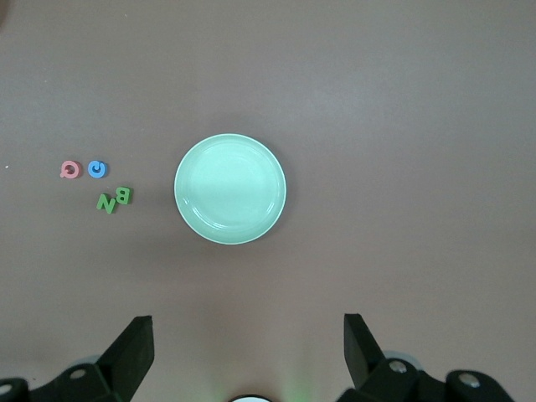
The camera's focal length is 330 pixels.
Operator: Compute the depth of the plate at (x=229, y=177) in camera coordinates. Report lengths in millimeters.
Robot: ~592 mm
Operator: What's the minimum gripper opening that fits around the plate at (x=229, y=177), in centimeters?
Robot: ~19.7 cm
